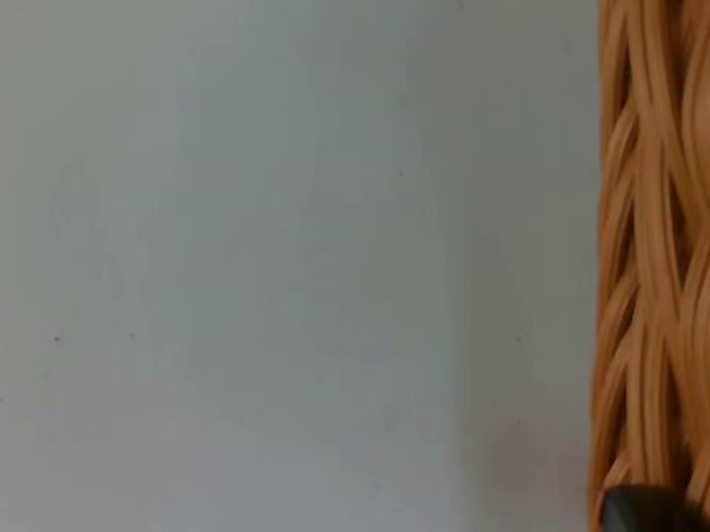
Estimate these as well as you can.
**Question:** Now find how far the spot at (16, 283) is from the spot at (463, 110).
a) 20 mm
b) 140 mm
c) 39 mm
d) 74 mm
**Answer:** b

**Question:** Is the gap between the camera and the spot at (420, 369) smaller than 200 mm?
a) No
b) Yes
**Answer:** a

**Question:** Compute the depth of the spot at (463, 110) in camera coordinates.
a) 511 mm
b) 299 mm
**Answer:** b

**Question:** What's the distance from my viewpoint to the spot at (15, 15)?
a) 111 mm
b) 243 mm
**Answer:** b

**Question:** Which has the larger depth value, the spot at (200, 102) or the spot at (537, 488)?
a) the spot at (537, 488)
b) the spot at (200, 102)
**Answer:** a

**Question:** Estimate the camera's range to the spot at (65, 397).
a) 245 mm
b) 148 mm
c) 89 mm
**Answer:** a

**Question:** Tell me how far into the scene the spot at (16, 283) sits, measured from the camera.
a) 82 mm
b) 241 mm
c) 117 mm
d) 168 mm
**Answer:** b

